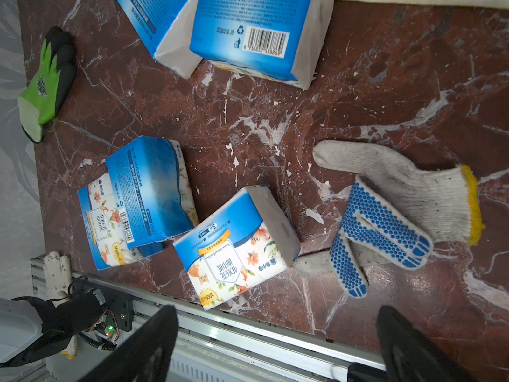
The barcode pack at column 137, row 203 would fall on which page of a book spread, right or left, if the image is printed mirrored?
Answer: Right.
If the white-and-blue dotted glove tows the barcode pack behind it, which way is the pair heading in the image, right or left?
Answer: Right.
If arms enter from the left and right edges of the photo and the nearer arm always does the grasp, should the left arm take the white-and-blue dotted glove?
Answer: No.
